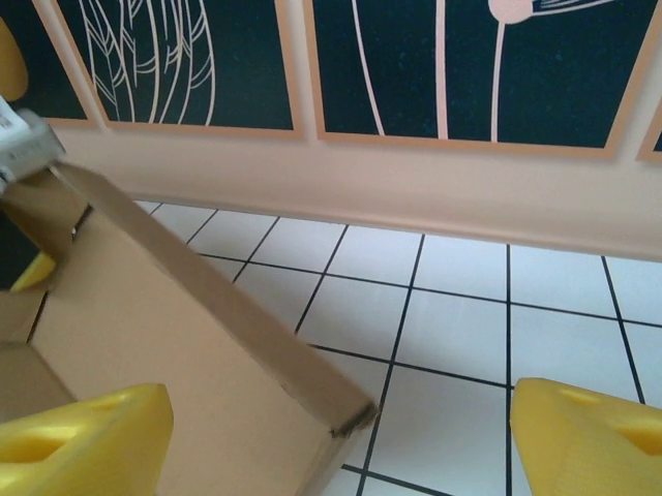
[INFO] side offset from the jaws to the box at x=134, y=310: Left 0.15 metres.
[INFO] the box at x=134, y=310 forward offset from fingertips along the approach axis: 0.18 metres.
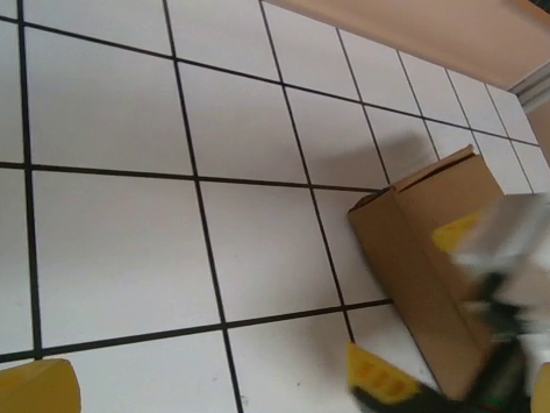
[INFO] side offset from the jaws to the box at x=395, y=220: Right 0.07 metres.
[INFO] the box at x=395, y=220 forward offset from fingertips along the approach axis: 0.24 metres.
